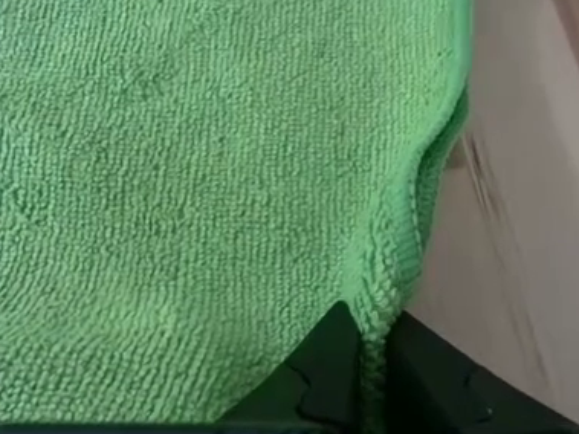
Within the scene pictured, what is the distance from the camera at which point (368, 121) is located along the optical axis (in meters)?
0.137

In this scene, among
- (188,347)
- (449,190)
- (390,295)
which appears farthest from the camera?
(449,190)

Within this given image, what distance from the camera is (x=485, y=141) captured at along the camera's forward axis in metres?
0.151

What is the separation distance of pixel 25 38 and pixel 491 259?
151 millimetres

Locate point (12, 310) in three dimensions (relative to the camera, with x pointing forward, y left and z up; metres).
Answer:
(0.128, 0.069, -0.024)

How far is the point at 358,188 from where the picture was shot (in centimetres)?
13.0

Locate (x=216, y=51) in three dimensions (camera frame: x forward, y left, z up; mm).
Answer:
(149, 21, 48)

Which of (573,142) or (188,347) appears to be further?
(573,142)

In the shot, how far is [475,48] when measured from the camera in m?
0.163

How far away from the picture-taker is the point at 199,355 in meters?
0.118

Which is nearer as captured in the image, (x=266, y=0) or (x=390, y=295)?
(x=390, y=295)

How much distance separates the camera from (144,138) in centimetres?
14.1

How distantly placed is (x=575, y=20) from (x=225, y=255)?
144 mm

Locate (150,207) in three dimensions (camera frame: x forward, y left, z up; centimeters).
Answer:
(13.5, 3.6, 0.2)

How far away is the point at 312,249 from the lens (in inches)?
4.96

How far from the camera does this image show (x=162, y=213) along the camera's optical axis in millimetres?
134

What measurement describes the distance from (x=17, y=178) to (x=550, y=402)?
0.506 ft

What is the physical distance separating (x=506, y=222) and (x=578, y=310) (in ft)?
0.104

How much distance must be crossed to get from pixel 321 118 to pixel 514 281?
7.1 centimetres

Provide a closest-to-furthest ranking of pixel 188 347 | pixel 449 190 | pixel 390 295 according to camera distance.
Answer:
pixel 390 295, pixel 188 347, pixel 449 190

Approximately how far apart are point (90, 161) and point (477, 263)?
0.364 feet

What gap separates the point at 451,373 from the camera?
6.9cm

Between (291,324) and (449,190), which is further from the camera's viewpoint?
(449,190)
